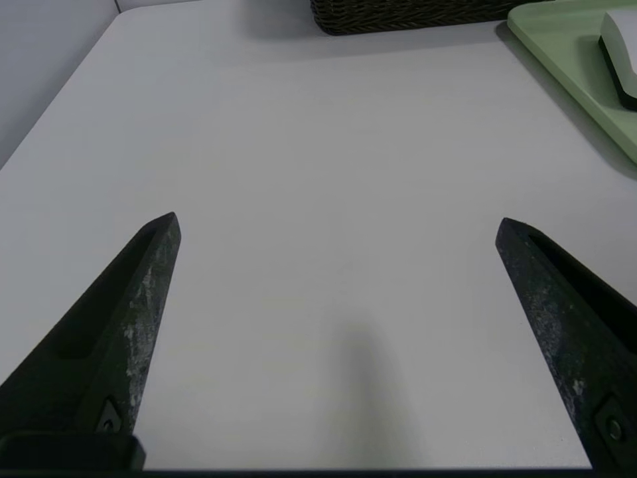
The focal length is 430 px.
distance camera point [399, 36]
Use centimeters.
I'd say 41.6 centimeters.

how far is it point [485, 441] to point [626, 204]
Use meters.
That's roughly 0.163 meters.

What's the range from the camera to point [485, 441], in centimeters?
It's roughly 15.9 centimeters from the lens.

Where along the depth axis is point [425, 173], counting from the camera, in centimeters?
26.9 centimeters.

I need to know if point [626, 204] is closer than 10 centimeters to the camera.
no

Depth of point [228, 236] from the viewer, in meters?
It's about 0.243 meters away.

